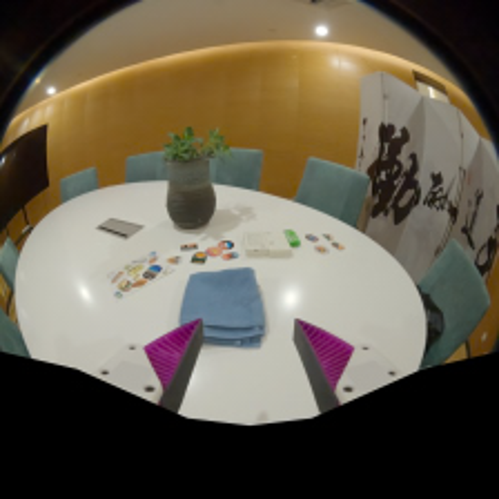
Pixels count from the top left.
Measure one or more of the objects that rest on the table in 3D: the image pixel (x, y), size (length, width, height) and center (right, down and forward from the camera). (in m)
1. folded blue cloth: [228, 304], [0.179, 0.161, 0.069], [-0.060, 0.126, 0.419] m

